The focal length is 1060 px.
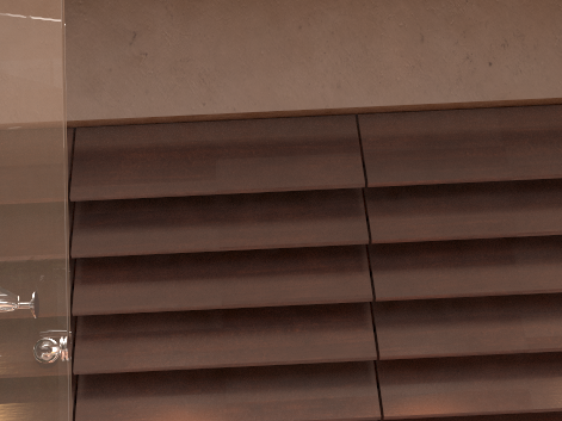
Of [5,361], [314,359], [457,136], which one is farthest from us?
[457,136]

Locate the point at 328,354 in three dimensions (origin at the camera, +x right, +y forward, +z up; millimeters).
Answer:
(153, 3391, -464)

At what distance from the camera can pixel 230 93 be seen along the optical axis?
3626 millimetres

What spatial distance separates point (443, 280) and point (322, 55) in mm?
877

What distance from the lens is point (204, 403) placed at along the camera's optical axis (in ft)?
11.1

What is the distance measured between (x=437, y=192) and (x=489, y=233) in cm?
24

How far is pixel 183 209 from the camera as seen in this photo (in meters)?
3.55

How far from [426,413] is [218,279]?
79 centimetres

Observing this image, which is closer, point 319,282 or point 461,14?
point 319,282

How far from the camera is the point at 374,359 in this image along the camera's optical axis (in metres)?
3.40

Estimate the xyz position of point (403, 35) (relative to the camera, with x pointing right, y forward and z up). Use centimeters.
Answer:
(42, 368, 60)

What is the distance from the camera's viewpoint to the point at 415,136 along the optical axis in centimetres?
363

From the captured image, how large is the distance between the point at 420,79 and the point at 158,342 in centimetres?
126

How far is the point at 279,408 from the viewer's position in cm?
337

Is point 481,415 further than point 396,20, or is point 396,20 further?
point 396,20

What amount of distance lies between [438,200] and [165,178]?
3.01ft

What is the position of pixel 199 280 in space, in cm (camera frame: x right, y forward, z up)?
(-27, 347, -23)

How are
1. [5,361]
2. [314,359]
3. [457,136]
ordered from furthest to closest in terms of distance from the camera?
[457,136]
[314,359]
[5,361]

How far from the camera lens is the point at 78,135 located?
3.65 m

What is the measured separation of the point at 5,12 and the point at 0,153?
22 cm

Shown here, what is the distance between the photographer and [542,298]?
139 inches

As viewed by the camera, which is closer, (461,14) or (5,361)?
(5,361)

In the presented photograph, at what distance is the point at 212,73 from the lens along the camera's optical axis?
143 inches
